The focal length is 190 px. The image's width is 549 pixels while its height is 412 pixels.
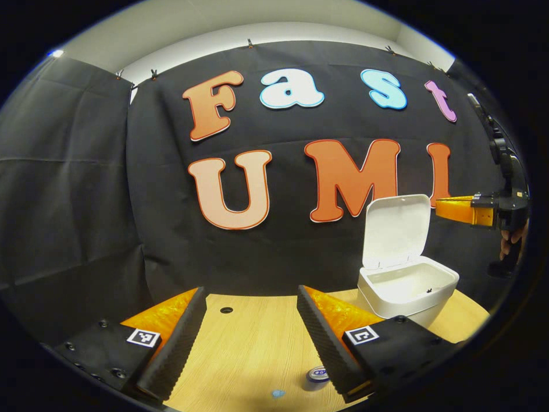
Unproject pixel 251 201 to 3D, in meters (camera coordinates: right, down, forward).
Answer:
(-0.078, -0.017, 0.629)

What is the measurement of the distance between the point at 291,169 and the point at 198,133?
15.18 inches

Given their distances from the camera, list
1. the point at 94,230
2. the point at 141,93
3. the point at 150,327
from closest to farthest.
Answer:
the point at 150,327, the point at 94,230, the point at 141,93

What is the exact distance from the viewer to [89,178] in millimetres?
418

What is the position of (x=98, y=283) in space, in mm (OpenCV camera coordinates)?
(-611, 320, 379)

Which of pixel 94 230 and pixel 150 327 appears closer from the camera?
pixel 150 327

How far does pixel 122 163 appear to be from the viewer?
58.7cm

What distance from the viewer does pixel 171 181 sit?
0.651 metres

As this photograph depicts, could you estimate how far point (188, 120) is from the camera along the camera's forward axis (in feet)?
2.037

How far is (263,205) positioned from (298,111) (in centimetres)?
39.4

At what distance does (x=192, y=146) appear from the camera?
639 mm

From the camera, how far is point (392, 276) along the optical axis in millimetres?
418

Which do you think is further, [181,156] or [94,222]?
[181,156]

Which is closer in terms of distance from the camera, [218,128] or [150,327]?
[150,327]

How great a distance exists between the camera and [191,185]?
672mm

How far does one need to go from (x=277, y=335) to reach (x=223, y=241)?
1.428 feet

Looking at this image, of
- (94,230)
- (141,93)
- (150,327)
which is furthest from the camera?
(141,93)

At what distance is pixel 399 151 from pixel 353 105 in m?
0.239

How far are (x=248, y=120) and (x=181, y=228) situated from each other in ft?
1.758

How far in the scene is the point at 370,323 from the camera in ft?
0.252

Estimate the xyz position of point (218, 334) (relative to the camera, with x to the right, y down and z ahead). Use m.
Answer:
(-0.157, 0.466, 0.438)

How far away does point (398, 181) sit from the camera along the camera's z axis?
544mm

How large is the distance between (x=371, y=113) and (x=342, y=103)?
0.113 metres
